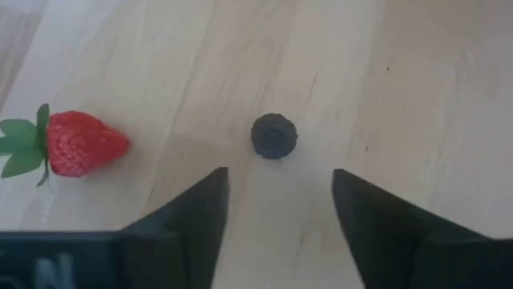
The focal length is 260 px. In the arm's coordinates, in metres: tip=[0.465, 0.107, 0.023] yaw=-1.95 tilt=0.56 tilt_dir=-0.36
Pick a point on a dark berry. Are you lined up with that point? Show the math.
Dark berry: pixel (274, 136)
Where the gripper would land: (276, 188)
Offset right in the image ≈ -0.002 m
Offset up in the image ≈ 0.023 m
Image right, in the arm's axes = (cos(yaw), sin(yaw)) = (cos(-1.95), sin(-1.95)) = (-0.370, -0.929)
Image up, in the arm's axes = (-sin(yaw), cos(yaw)) = (0.929, -0.370)
Move = offset right × image right + offset up × image up = -0.002 × (-0.370, -0.929) + 0.023 × (0.929, -0.370) = (0.022, -0.007) m
Target = tip + move = (0.465, 0.107) + (0.022, -0.007) = (0.487, 0.100) m
Length of the move = √(0.022² + (-0.007)²) = 0.023 m
Lined up (within 0.02 m)? 0.023 ≥ 0.02, so no
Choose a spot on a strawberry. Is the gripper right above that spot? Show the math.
Strawberry: pixel (75, 144)
Where the gripper would land: (276, 188)
Offset right in the image ≈ -0.089 m
Offset up in the image ≈ 0.017 m
Image right, in the arm's axes = (cos(yaw), sin(yaw)) = (cos(-1.95), sin(-1.95)) = (-0.370, -0.929)
Image up, in the arm's axes = (-sin(yaw), cos(yaw)) = (0.929, -0.370)
Move = offset right × image right + offset up × image up = -0.089 × (-0.370, -0.929) + 0.017 × (0.929, -0.370) = (0.049, 0.076) m
Target = tip + move = (0.465, 0.107) + (0.049, 0.076) = (0.514, 0.183) m
Length of the move = √(0.049² + 0.076²) = 0.090 m
Lined up (within 0.02 m)? 0.090 ≥ 0.02, so no
